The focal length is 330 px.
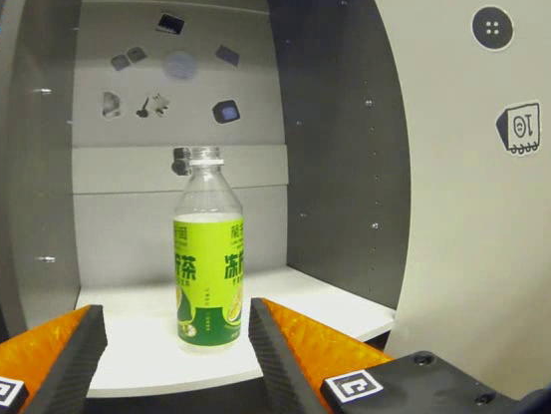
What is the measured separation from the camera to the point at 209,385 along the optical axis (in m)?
0.23

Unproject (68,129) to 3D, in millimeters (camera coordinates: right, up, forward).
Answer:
(-269, 113, 341)

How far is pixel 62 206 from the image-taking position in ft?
1.00

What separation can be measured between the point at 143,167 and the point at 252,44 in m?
0.32

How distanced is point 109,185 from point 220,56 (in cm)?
30.7

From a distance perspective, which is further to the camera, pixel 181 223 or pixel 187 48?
pixel 187 48

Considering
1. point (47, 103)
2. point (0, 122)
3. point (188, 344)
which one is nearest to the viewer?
point (0, 122)

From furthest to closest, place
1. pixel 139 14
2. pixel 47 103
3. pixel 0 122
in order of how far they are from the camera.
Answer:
1. pixel 139 14
2. pixel 47 103
3. pixel 0 122

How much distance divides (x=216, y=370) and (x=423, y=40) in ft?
1.31

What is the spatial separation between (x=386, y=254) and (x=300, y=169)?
216 millimetres

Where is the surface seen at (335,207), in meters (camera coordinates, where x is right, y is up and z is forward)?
(0.085, -0.002, 0.445)

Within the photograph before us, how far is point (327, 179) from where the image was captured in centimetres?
45.4

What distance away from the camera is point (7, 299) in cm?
13.3

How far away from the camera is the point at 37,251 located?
7.32 inches

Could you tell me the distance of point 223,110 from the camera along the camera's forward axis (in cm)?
48.0

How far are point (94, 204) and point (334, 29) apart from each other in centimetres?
45.2

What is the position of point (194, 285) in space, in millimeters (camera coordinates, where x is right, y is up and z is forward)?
(-63, -76, 253)

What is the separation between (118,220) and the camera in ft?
1.39

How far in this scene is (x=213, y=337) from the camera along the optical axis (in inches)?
10.45

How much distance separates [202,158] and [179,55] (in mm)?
307

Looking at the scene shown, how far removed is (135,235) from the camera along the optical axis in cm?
43.6

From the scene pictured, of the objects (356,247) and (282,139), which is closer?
(356,247)

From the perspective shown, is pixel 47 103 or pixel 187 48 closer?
pixel 47 103
